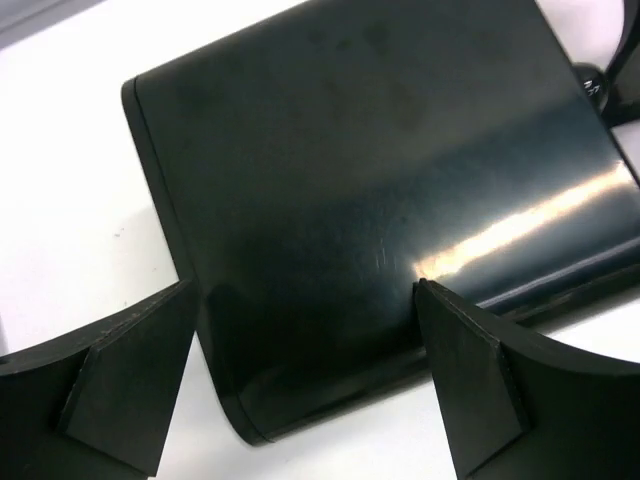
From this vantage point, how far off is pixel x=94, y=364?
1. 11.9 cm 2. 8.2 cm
2. 8.2 cm
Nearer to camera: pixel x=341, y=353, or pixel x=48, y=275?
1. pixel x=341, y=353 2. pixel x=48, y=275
1. pixel x=341, y=353
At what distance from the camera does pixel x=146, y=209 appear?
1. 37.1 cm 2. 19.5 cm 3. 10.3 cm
1. 37.1 cm
